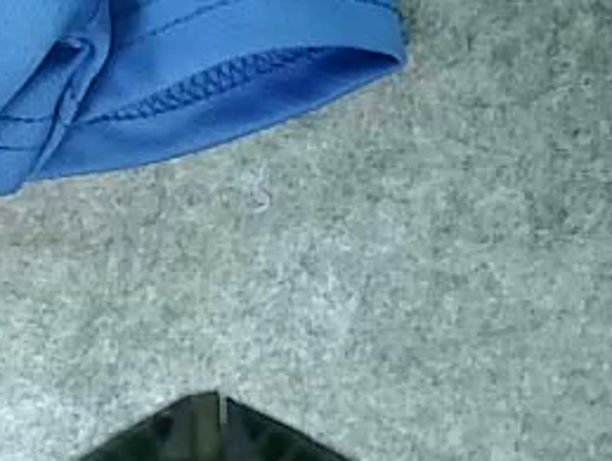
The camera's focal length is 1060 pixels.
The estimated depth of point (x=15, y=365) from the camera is 23 cm.
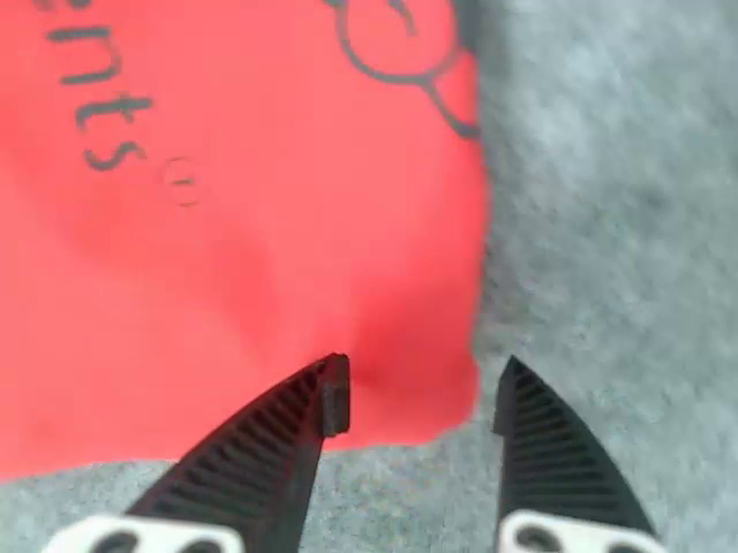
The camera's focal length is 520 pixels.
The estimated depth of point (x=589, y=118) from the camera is 14 cm.
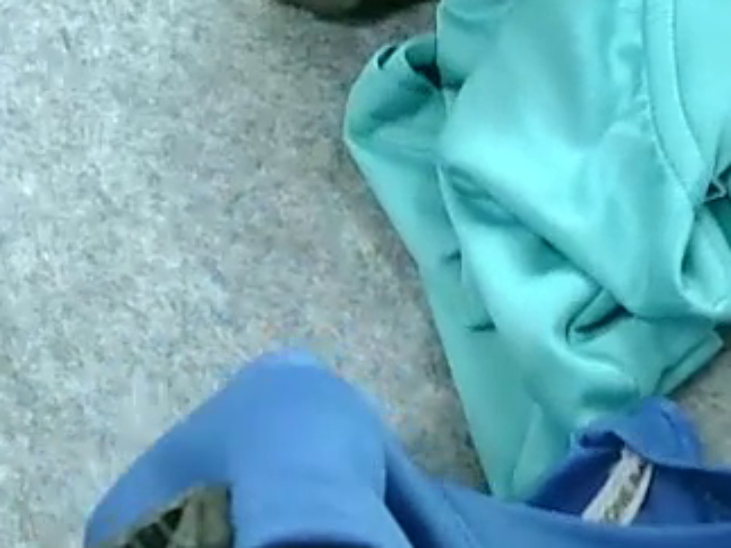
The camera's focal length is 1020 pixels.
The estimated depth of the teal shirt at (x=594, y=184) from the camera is 26 cm.
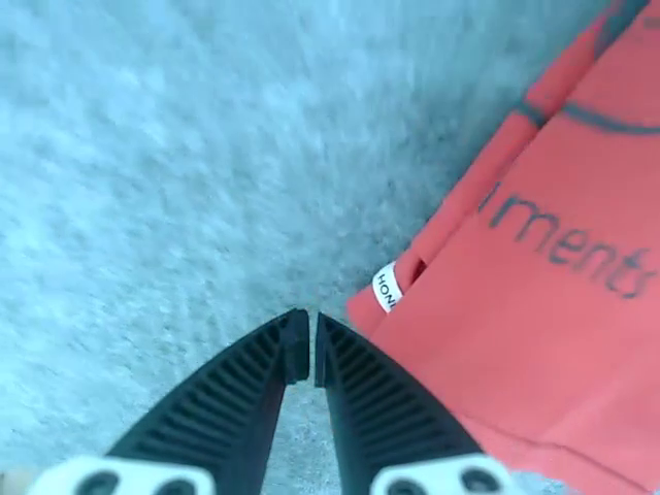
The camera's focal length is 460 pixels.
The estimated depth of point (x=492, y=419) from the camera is 17 cm.
